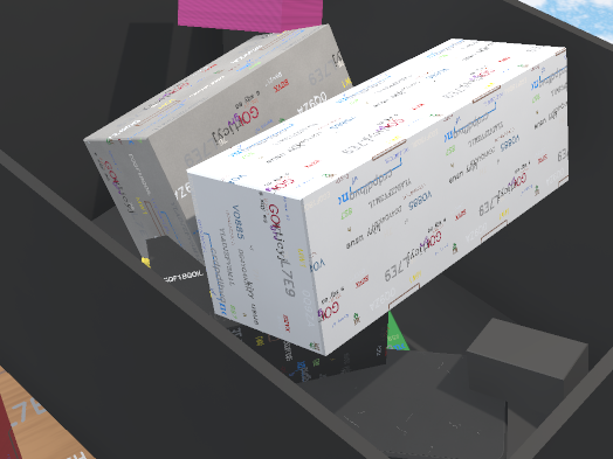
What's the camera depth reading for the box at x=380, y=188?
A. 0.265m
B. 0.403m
B. 0.403m

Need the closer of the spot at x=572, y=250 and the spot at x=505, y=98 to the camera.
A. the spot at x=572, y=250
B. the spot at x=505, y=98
B. the spot at x=505, y=98

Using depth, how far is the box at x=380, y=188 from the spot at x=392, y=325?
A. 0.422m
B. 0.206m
B. 0.206m

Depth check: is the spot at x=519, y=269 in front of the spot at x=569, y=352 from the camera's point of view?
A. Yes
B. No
B. No

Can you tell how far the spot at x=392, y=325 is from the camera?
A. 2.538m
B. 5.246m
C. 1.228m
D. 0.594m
D. 0.594m

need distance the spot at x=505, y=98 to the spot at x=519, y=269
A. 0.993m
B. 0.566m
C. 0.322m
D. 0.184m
D. 0.184m

